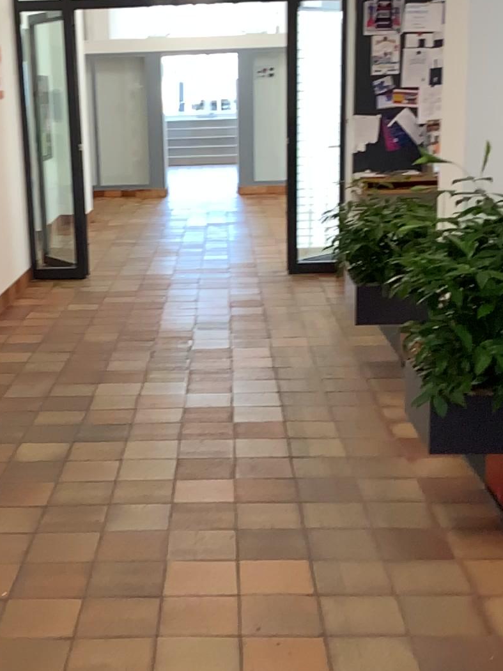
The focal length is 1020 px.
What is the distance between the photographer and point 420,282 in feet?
12.3

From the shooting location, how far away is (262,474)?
4.32 metres

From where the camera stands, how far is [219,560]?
140 inches

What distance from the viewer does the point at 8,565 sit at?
3520 mm

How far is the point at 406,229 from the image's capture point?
4018 mm

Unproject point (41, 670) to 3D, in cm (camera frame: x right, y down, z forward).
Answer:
(-60, 96, 289)

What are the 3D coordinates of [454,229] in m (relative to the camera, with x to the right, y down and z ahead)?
(0.72, -0.38, 3.71)

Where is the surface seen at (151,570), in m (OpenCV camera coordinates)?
(-0.34, 0.81, 3.49)

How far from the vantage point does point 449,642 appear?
3.05 meters

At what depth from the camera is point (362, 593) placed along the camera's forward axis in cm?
334

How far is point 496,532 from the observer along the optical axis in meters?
3.76

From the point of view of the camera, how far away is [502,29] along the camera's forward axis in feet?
14.1
